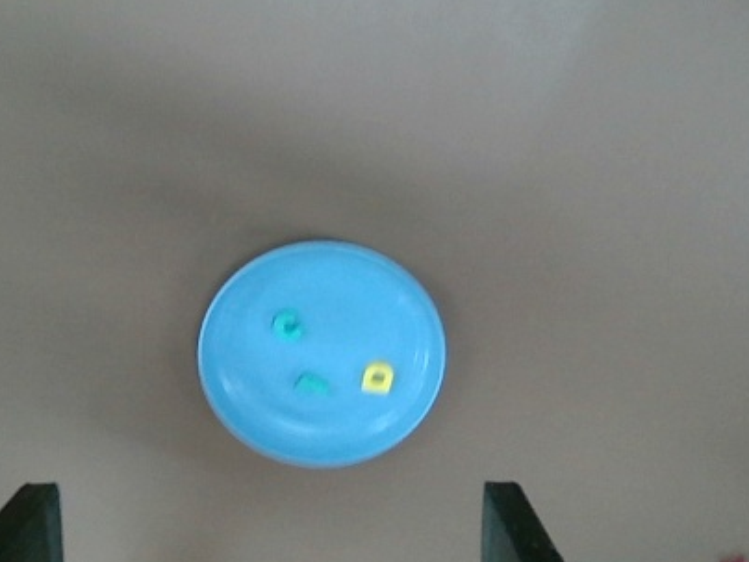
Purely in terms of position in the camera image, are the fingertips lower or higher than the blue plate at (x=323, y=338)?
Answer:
lower
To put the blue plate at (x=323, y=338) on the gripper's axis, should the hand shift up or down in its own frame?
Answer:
down
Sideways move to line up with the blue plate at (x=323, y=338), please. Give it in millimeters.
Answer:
13 millimeters to the right
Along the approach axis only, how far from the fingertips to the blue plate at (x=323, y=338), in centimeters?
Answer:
42.3 centimeters
